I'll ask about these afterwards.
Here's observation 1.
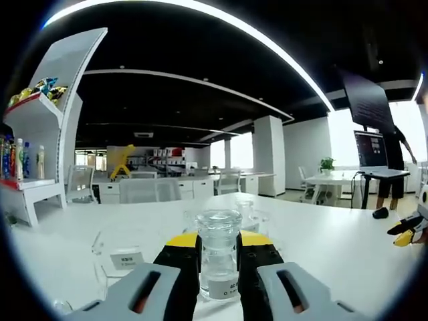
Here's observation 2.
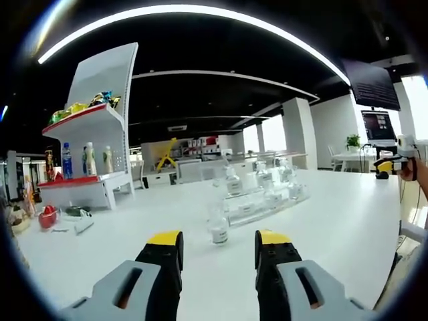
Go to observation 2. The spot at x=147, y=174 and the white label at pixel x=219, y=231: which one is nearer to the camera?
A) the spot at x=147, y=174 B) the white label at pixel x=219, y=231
B
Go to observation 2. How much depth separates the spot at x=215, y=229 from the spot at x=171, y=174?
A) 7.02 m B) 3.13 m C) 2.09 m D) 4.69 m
C
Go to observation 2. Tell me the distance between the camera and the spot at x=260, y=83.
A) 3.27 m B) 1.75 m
A
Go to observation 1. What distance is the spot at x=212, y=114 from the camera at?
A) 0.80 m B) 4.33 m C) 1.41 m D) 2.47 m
B
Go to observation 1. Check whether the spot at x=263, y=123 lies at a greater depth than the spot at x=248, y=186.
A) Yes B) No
A
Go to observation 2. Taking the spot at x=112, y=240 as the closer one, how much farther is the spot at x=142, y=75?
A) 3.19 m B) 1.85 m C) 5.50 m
B
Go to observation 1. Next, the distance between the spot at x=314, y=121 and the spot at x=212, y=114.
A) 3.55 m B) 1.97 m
A
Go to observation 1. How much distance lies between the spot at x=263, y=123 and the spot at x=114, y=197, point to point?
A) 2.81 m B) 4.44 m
B
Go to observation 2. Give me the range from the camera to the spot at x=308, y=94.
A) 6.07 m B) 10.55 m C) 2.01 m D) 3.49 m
D
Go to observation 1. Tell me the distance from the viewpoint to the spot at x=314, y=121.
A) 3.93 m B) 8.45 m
A
